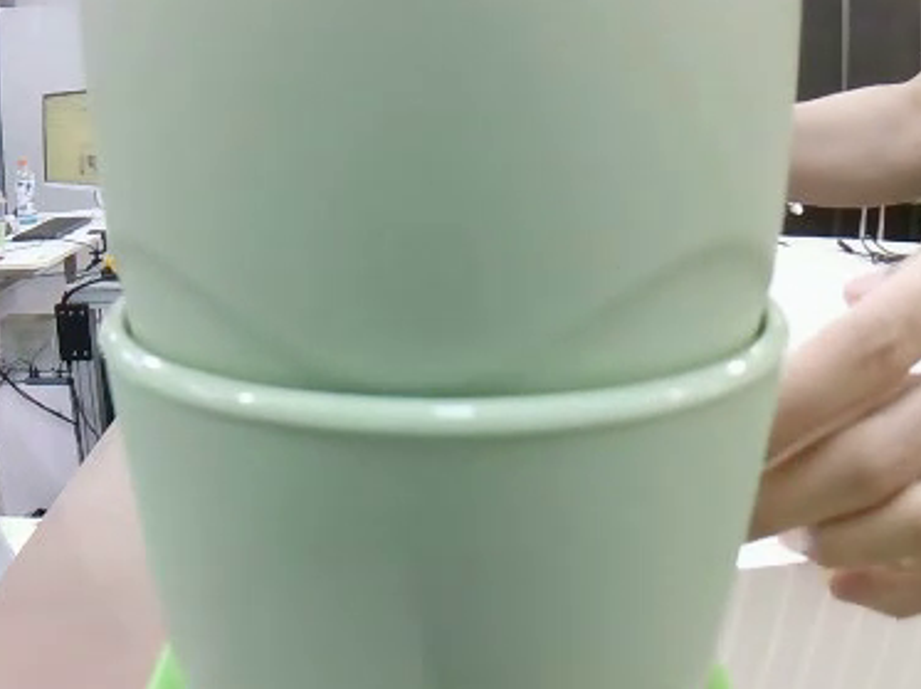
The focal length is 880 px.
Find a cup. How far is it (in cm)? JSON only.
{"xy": [445, 608], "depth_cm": 7.5}
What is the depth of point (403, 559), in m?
0.07
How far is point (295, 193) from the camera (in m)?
0.07
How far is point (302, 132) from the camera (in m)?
0.06
